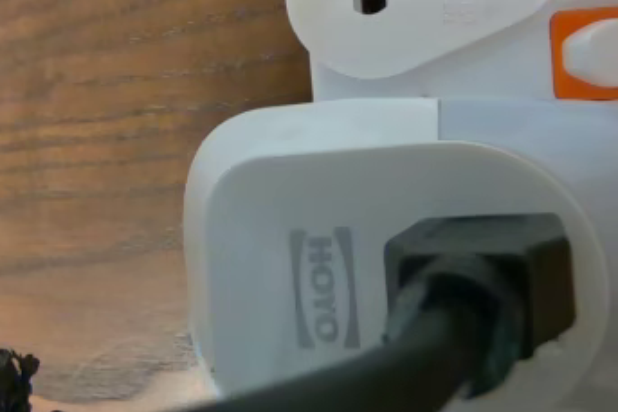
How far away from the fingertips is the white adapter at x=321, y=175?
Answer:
Around 0.038 meters to the white adapter at x=321, y=175.
